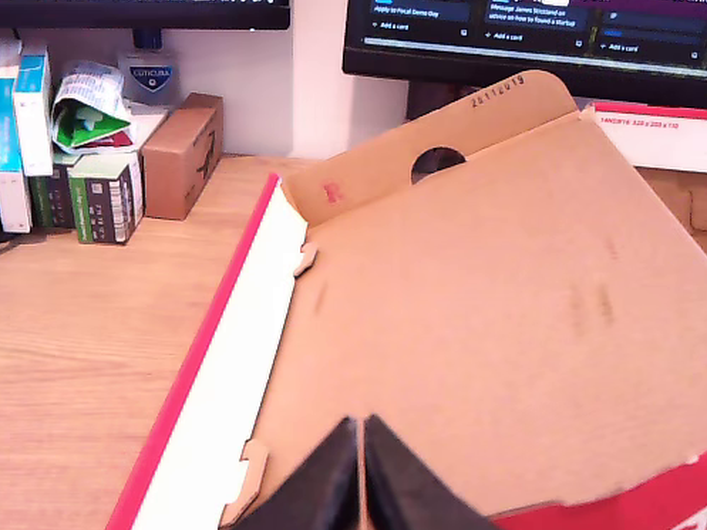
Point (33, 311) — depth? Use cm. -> 37.6 centimeters.
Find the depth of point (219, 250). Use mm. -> 461 millimeters.
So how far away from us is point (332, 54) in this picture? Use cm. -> 59.4 centimeters.
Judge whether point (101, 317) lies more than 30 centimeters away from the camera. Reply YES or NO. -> YES.
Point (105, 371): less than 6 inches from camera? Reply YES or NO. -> NO.
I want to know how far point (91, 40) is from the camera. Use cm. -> 57.6 centimeters.
